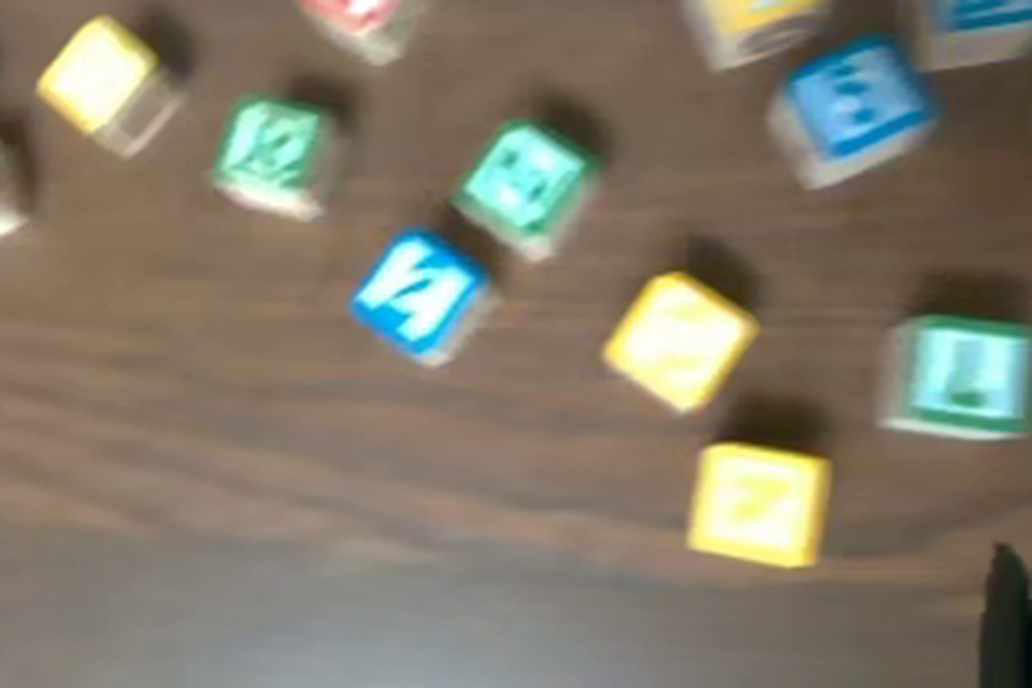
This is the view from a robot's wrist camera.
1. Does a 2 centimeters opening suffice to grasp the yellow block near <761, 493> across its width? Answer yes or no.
no
